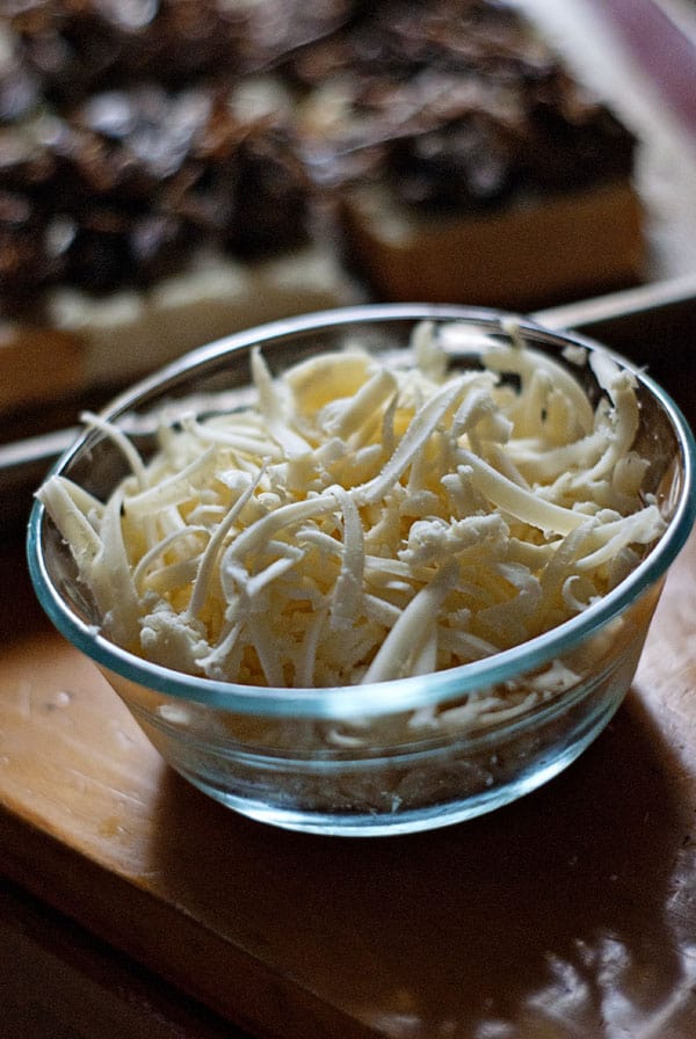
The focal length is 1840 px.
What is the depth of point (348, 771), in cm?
31.8
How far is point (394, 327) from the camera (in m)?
0.411
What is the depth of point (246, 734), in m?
0.318
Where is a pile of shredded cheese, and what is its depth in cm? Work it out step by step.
Pixel: (368, 514)
Edge pixels: (80, 569), (646, 463)
Size in the image = √((646 − 80)² + (569 − 463)²) = 576 px
True size ≈ 10.5 cm
Distance from the camera = focal length × true size / size in the image = 1840 × 10.5 / 576 = 33.5 cm
